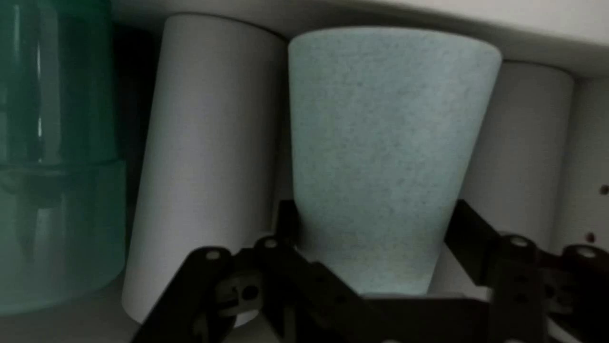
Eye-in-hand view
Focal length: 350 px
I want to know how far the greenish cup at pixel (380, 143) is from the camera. 12.0 cm
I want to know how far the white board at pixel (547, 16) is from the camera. 12.8 cm
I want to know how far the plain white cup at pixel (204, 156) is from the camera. 18.5 cm
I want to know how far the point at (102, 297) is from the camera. 22.6 cm
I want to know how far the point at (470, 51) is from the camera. 11.2 cm
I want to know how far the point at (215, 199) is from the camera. 18.7 cm
